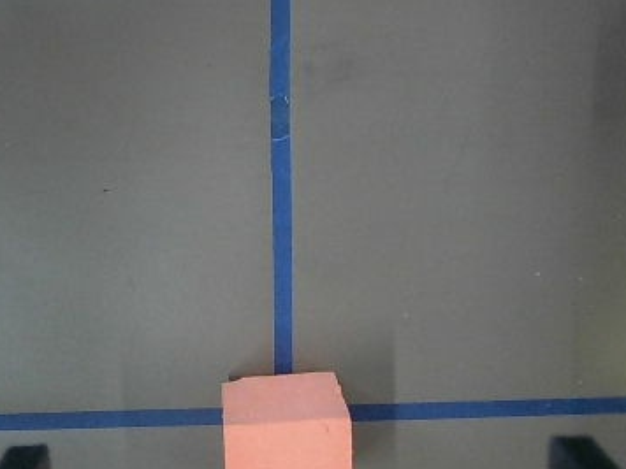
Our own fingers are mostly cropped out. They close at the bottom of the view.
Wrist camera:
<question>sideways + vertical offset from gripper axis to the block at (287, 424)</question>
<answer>right: 12 millimetres, down: 85 millimetres</answer>
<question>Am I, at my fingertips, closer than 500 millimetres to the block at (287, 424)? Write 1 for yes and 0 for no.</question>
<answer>1</answer>
